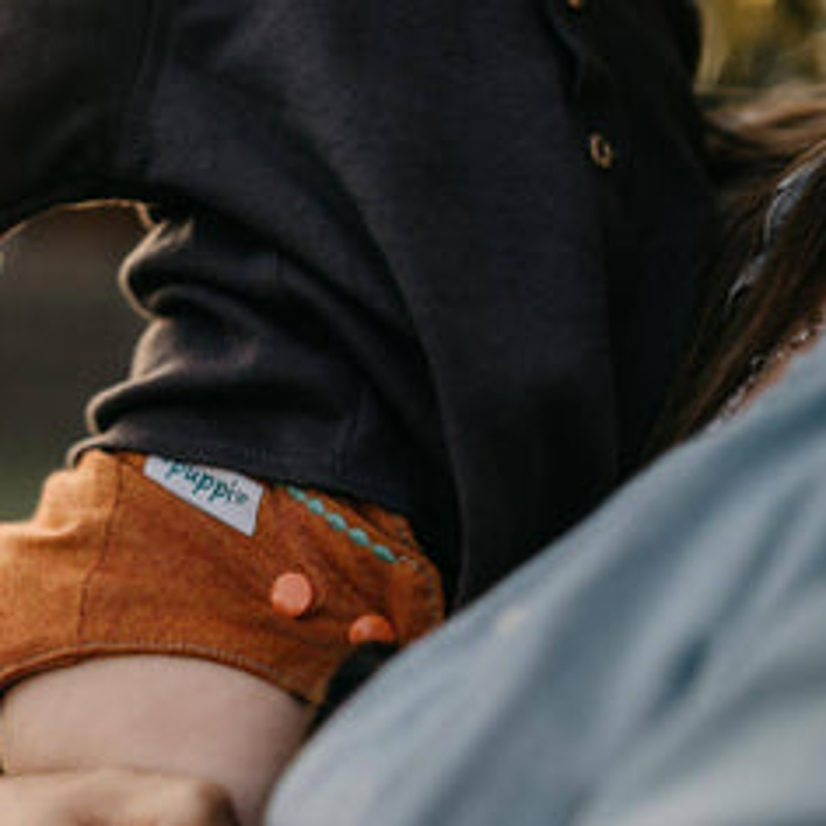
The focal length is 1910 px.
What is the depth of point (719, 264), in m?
0.69
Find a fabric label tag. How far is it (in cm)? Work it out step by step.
Position in the image: (211, 491)
Edge pixels: (145, 460), (257, 512)
Apparent size = √((257 - 145)² + (512 - 460)²) = 123 px
True size ≈ 4.2 cm
Distance from the camera = focal length × true size / apparent size = 1910 × 4.2 / 123 = 65.2 cm
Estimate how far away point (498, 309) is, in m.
0.63
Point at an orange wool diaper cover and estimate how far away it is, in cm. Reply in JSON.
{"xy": [169, 586], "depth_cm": 62.9}
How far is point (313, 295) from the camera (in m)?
0.66
